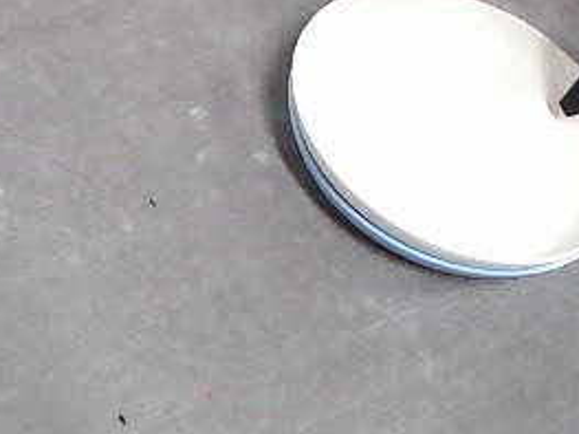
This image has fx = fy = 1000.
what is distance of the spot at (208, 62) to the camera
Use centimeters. Approx. 57.6 centimeters
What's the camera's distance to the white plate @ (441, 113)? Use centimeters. Approx. 59.8 centimeters
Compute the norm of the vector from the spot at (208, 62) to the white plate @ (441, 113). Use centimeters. Approx. 14.0 centimeters
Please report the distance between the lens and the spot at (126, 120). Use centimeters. Approx. 53.5 centimeters
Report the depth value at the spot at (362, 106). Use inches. Approx. 22.9 inches
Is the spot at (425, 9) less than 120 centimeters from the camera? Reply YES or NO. YES
